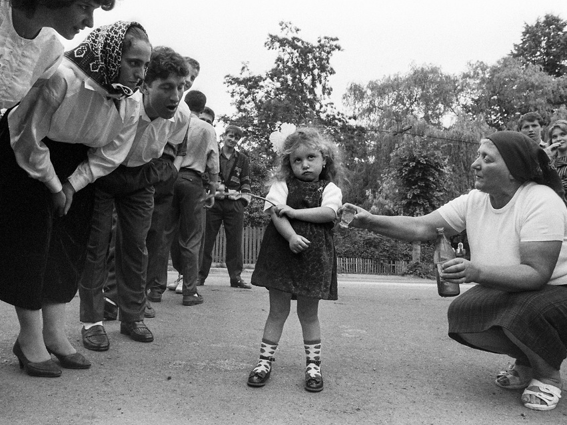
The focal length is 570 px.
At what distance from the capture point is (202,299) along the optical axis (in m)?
5.77

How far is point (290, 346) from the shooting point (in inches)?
157

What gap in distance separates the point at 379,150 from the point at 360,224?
86.6 feet

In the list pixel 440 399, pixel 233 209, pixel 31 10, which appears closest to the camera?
pixel 31 10

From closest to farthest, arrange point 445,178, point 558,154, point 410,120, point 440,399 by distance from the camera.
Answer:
1. point 440,399
2. point 558,154
3. point 445,178
4. point 410,120

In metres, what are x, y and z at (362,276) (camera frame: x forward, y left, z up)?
(15.54, -2.16, -1.76)

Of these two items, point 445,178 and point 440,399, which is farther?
point 445,178

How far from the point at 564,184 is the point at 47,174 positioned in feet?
14.7

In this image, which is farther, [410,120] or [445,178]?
[410,120]

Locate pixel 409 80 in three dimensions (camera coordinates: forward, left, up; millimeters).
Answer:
(30200, -6701, 7042)

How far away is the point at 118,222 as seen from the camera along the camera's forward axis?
3993 millimetres

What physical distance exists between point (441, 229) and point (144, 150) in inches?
78.9

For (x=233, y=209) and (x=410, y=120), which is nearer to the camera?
(x=233, y=209)

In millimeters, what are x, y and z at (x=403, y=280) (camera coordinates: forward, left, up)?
(14746, -3120, -1760)

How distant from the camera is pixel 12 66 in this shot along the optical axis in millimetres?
2308

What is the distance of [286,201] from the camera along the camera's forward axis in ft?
11.2

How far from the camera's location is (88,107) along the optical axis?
9.93 ft

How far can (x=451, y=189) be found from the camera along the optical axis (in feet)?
83.0

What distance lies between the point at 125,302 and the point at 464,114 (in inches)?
1070

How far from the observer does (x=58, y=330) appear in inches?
124

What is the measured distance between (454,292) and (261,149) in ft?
96.3

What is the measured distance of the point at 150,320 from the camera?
4.63 meters

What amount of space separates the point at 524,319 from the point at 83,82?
260 centimetres
